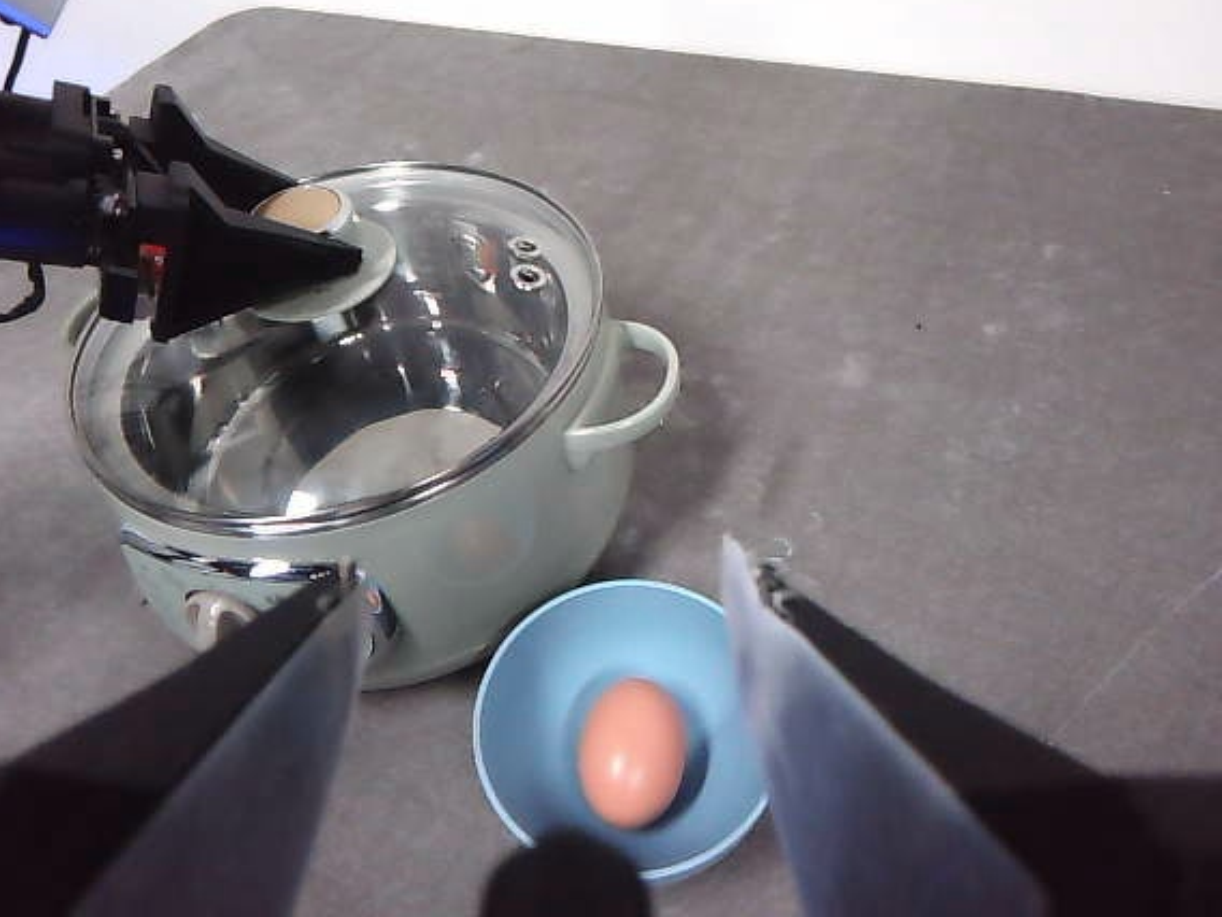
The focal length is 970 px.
Q: How much is the width of the egg at column 631, row 750? Measure in centimeters.
A: 4.3 centimetres
